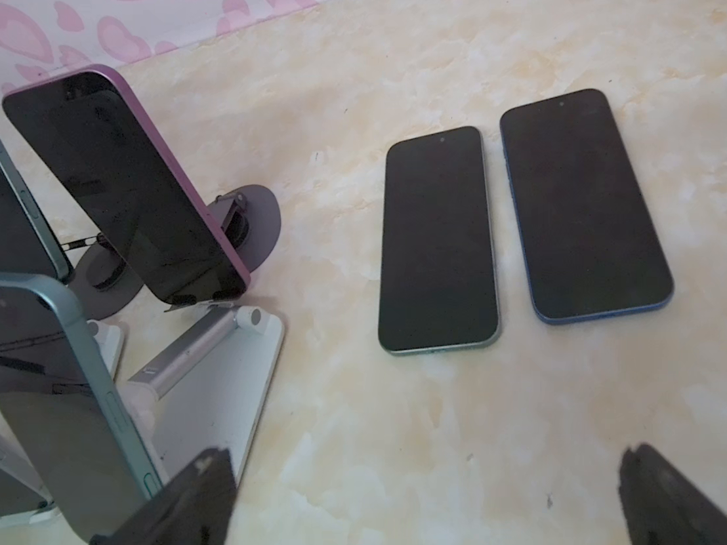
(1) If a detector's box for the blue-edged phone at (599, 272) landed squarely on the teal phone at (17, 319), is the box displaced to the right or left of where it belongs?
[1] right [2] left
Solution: 2
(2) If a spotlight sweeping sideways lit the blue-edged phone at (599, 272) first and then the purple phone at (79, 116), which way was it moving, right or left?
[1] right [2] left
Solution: 2
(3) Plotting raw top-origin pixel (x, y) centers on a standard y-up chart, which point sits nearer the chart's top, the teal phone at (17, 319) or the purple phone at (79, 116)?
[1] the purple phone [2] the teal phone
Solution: 2
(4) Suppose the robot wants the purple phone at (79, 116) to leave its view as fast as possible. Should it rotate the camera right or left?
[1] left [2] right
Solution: 2
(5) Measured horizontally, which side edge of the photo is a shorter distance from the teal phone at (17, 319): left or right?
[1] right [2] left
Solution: 2
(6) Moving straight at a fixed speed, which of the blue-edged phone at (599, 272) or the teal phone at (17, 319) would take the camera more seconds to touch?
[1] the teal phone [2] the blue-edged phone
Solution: 2
